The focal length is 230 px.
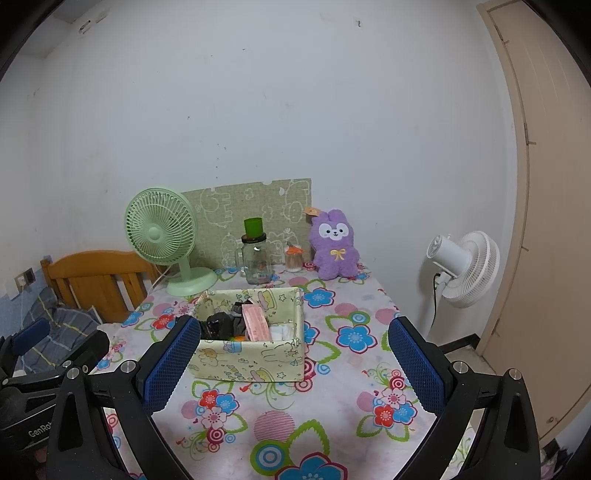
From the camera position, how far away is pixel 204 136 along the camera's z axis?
0.622 m

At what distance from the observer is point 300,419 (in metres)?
0.258

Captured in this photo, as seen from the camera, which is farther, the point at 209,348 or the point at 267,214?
the point at 267,214

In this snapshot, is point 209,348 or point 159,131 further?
point 159,131

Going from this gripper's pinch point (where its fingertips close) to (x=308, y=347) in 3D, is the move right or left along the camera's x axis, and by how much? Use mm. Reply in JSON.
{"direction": "right", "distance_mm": 26}

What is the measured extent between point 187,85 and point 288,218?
59.0 centimetres

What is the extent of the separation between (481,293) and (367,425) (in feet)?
1.943

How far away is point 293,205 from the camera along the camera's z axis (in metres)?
0.723

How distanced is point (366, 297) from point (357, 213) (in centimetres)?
31.6

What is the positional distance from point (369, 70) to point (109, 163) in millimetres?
1003

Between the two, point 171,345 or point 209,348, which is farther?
point 209,348

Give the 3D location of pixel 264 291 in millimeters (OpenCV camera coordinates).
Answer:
(-55, 73, 426)

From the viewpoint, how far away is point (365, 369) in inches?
13.15

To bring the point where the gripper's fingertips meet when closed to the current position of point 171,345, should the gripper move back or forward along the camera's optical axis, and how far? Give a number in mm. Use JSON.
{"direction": "back", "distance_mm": 49}

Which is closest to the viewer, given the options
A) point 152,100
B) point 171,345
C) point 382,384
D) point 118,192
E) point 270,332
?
point 171,345

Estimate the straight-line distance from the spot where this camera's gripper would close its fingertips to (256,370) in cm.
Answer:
23.5

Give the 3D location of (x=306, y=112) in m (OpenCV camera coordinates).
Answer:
(0.038, -0.440, 0.615)

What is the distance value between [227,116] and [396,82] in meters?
0.593

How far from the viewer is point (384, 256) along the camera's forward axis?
0.802 meters

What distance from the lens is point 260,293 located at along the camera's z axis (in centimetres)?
42.7

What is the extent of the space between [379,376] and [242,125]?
73.9 cm

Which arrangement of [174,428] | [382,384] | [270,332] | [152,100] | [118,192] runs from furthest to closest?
[118,192], [152,100], [270,332], [382,384], [174,428]

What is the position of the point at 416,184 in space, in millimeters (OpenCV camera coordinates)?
(441, -246, 711)

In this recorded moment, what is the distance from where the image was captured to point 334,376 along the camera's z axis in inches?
12.99

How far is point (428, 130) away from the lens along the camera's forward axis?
2.087 feet

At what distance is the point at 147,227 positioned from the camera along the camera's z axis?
1.581ft

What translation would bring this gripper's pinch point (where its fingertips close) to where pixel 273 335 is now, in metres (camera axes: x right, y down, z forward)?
(-0.037, 0.112, 0.260)
